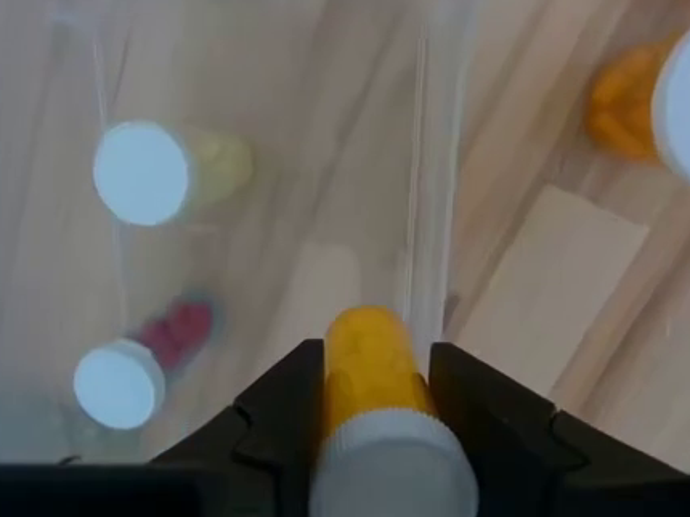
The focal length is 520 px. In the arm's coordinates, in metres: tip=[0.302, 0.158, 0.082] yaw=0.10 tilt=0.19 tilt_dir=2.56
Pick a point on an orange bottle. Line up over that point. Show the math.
Orange bottle: pixel (374, 413)
Going straight down, the gripper lands at: (387, 371)
Error right in the image ≈ 0.000 m
Error up in the image ≈ 0.008 m, ignoring height (the point only appears below the landing spot because of the viewpoint)
Image right, in the arm's axes = (cos(yaw), sin(yaw)) = (cos(0.10), sin(0.10)) = (0.995, 0.100)
Image up, in the arm's axes = (-sin(yaw), cos(yaw)) = (-0.100, 0.995)
Move = error right × image right + error up × image up = 0.000 × (0.995, 0.100) + 0.008 × (-0.100, 0.995) = (-0.001, 0.008) m
Target = tip + move = (0.302, 0.158) + (-0.001, 0.008) = (0.301, 0.166) m
Distance to move = √((-0.001)² + 0.008²) = 0.008 m
Lined up before moving (within 0.02 m)? 0.008 < 0.02, so yes
